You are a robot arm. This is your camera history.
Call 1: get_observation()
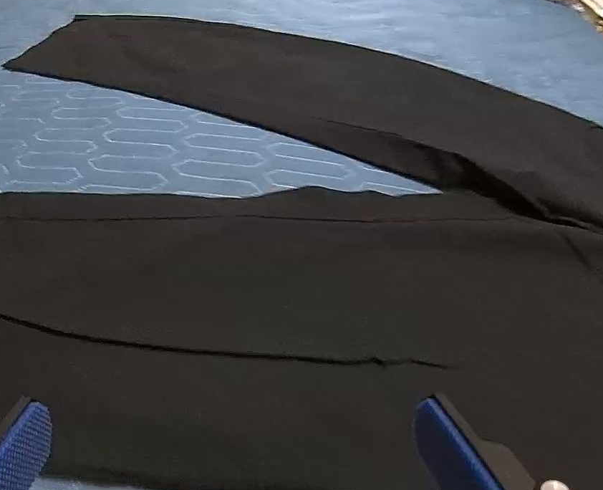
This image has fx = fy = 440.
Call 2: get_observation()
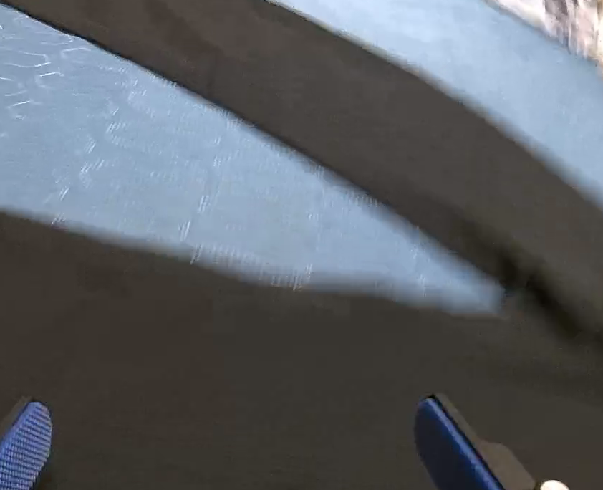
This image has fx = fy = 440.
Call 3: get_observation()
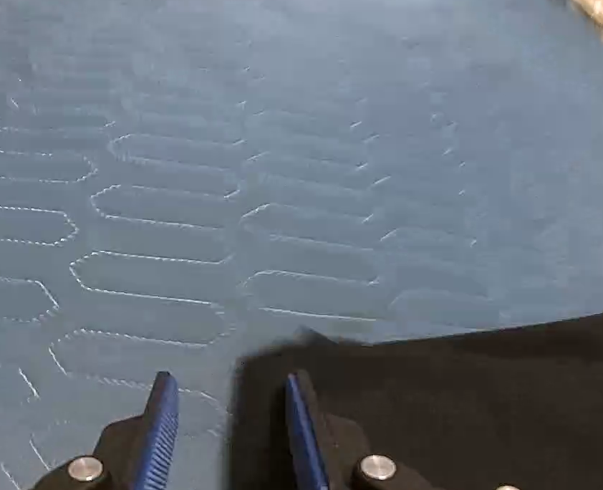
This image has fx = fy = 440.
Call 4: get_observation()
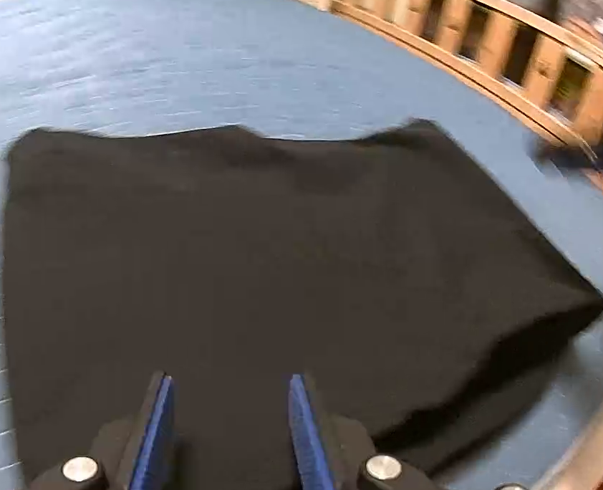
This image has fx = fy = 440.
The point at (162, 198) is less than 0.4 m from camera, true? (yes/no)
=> Yes
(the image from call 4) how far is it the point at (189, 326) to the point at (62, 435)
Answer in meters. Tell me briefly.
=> Best guess: 0.069 m.
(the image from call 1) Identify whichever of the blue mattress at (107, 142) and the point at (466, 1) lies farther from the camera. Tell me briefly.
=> That's the point at (466, 1).
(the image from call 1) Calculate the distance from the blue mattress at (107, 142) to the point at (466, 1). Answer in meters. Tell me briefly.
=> About 0.834 m.
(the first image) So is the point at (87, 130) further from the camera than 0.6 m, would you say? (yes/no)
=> No
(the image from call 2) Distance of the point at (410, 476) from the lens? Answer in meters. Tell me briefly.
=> Close to 0.190 m.
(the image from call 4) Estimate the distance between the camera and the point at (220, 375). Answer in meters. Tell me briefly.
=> Maybe 0.162 m.
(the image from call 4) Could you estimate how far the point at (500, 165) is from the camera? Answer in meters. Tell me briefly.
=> The point at (500, 165) sits about 0.427 m away.
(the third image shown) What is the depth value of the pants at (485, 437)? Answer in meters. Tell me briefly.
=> Looks like 0.144 m.
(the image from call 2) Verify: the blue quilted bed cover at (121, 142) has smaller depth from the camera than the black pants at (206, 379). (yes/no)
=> No
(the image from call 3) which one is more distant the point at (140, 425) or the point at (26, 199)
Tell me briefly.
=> The point at (26, 199) is more distant.
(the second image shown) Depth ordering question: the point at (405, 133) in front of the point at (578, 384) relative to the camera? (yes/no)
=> No
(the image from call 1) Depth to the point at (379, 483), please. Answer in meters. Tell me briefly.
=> I'd say 0.193 m.
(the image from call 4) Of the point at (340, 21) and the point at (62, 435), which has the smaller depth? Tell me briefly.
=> the point at (62, 435)
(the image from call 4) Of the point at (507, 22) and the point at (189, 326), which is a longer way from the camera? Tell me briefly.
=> The point at (507, 22) is more distant.
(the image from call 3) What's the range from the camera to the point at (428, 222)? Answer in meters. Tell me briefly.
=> Depth: 0.215 m.
